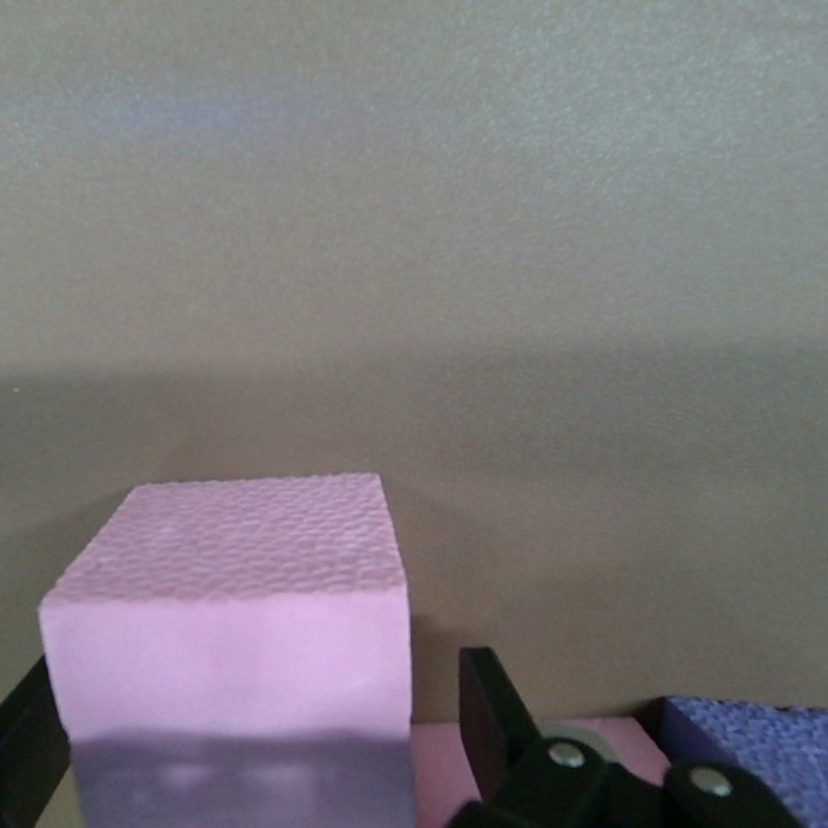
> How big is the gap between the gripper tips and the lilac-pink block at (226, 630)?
about 64 millimetres
